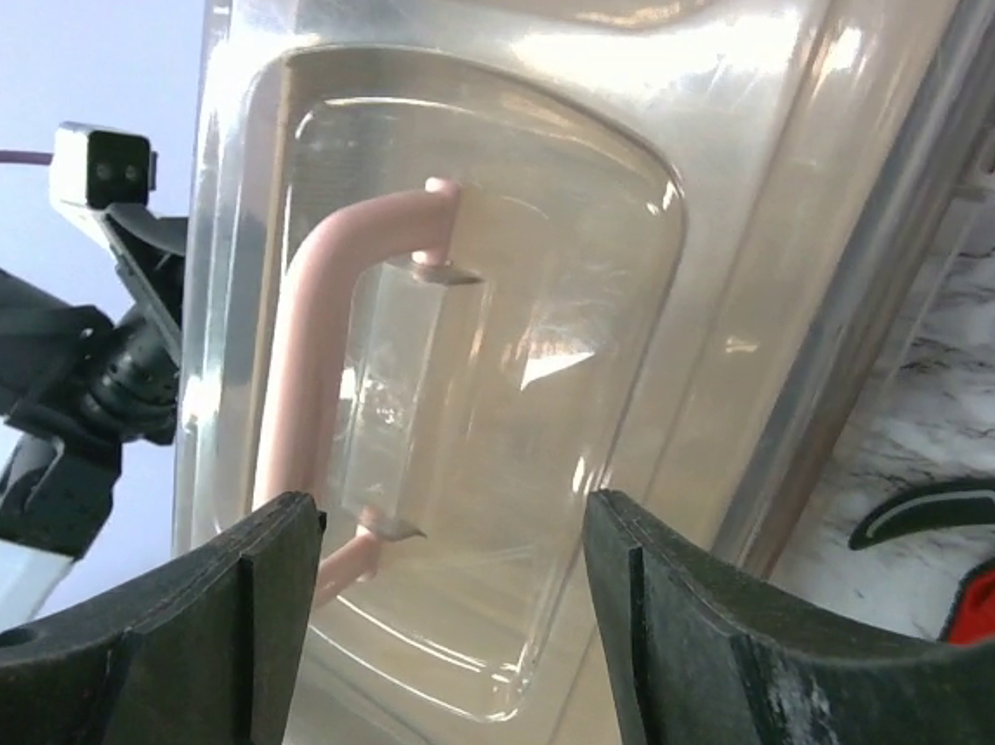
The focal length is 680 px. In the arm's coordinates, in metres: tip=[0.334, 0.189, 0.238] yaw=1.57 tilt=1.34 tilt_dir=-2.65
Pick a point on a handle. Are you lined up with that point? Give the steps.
Handle: pixel (377, 230)
Going straight down, the gripper lands at: (993, 502)
Offset right in the picture ~ -0.011 m
Offset up in the picture ~ 0.064 m
Picture right, in the arm's axes = (cos(yaw), sin(yaw)) = (cos(1.57), sin(1.57)) = (0.001, 1.000)
Picture up, in the arm's axes = (-sin(yaw), cos(yaw)) = (-1.000, 0.001)
Move = offset right * picture right + offset up * picture up = -0.011 * (0.001, 1.000) + 0.064 * (-1.000, 0.001) = (-0.064, -0.011) m
Goal = tip + move = (0.334, 0.189) + (-0.064, -0.011) = (0.270, 0.178) m
Length of the move = sqrt((-0.064)**2 + (-0.011)**2) = 0.065 m
Lined up (within 0.02 m)? 0.065 >= 0.02, so no
